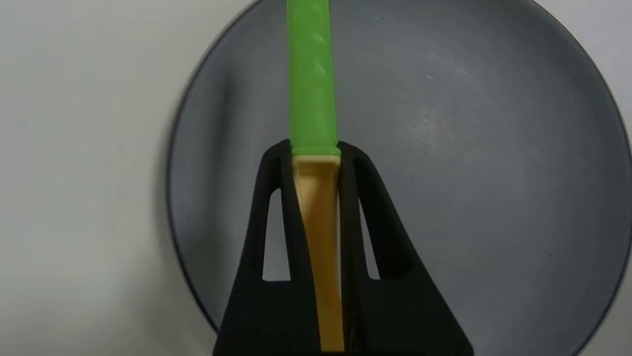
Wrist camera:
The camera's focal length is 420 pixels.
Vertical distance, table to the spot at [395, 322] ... 5.7 inches.
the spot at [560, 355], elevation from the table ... 1.0 inches.
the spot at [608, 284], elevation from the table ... 1.0 inches.
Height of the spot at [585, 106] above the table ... 0.7 inches.
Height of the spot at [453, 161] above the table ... 0.0 inches.
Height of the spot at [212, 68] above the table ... 0.6 inches.
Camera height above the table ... 8.6 inches.
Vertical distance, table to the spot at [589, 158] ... 0.7 inches.
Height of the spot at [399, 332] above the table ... 5.8 inches.
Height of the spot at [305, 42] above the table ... 3.8 inches.
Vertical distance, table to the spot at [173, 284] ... 0.0 inches.
